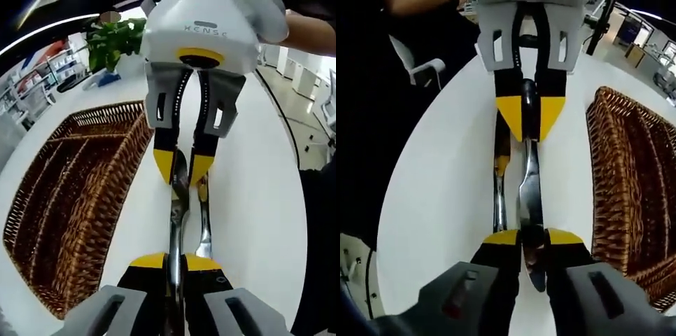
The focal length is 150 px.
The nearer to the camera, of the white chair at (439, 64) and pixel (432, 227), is pixel (432, 227).
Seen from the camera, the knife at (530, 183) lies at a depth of 13.7cm.
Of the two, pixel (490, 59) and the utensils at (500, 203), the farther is the utensils at (500, 203).
